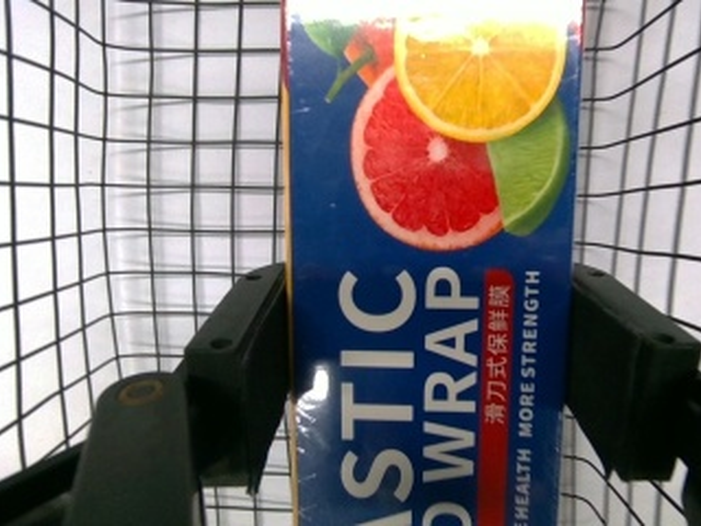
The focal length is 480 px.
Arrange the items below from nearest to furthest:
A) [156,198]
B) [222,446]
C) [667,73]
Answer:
[222,446]
[667,73]
[156,198]

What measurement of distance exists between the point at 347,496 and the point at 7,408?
0.476 feet

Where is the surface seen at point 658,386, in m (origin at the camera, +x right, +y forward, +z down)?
(0.042, 0.062, 0.017)

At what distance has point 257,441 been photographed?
7.0 centimetres

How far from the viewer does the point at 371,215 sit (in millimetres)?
74

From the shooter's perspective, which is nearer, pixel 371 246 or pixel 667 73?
pixel 371 246

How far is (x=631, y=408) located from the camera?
0.06m

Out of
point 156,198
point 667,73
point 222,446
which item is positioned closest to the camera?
point 222,446

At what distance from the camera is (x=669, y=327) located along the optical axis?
0.210 feet

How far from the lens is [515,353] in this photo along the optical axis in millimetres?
74

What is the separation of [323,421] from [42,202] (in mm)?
130

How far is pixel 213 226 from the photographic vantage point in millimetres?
150

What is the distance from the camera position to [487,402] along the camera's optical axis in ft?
0.25

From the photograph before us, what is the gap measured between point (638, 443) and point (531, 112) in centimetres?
5.0

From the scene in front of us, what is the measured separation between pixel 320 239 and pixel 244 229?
0.256 feet

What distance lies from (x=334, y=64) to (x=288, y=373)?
50mm

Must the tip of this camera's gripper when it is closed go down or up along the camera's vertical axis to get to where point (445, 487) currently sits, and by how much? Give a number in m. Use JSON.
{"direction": "down", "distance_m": 0.031}

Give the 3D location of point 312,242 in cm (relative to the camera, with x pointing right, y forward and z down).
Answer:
(-0.6, 7.6, -0.3)

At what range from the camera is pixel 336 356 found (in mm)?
78

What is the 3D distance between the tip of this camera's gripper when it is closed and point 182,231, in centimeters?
8.0

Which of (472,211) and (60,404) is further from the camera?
(60,404)

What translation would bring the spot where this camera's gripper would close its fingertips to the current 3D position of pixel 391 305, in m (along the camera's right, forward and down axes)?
(-0.009, -0.036, 0.000)

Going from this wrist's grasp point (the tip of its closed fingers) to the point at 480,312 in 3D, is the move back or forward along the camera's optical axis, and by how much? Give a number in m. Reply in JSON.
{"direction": "back", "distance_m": 0.038}

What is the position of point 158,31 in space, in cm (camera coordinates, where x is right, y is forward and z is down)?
(-5.7, 14.5, -6.9)

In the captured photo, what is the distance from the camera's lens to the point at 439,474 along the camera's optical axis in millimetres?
78

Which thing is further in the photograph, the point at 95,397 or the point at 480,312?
the point at 95,397

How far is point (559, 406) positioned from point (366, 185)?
4.7cm
